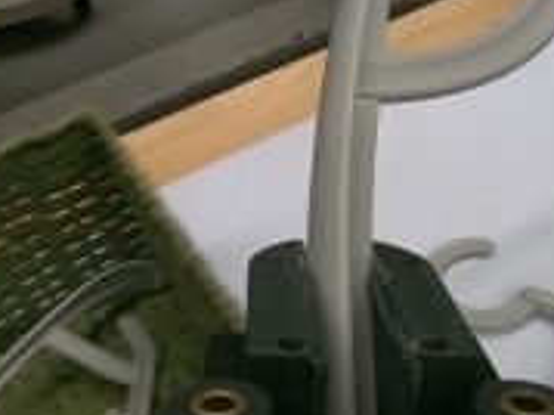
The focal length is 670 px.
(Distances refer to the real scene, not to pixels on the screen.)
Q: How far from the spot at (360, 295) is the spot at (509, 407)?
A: 29 millimeters
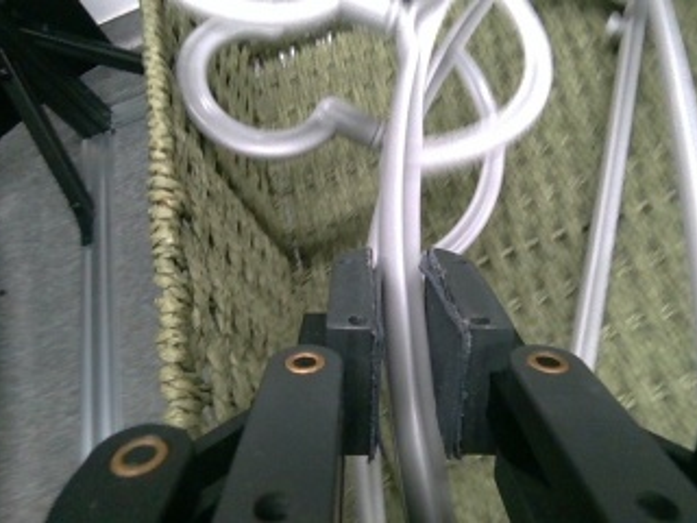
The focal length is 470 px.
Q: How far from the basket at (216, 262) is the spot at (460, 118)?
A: 167 millimeters
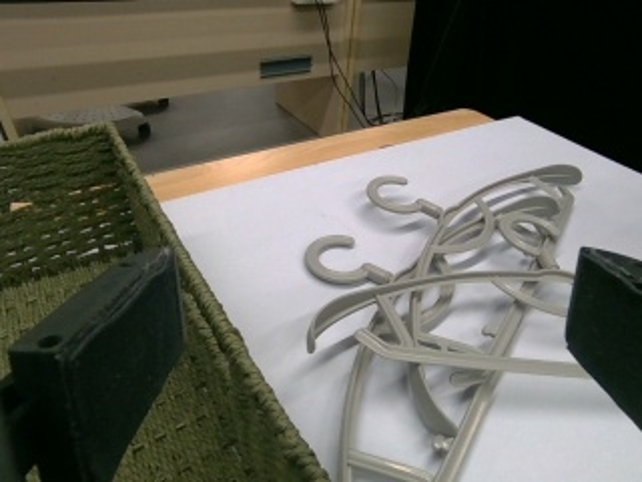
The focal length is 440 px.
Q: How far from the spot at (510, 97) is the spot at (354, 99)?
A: 703 millimeters
